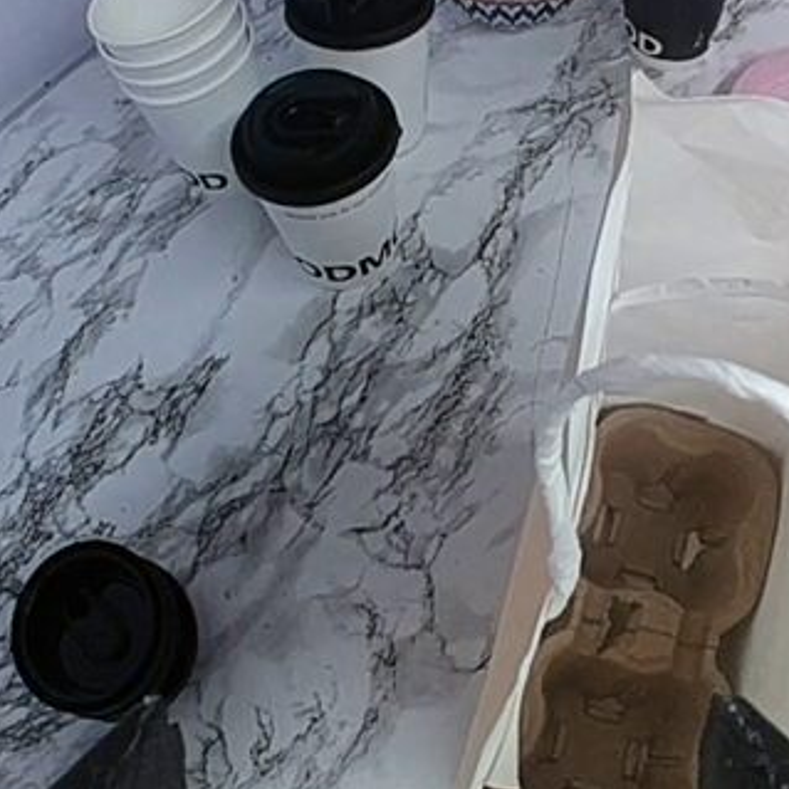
> From this vantage point, how far off is the black lid at (320, 132)?
16.2 inches
> Tell me how wide the black lid at (320, 132) is.
3.4 inches
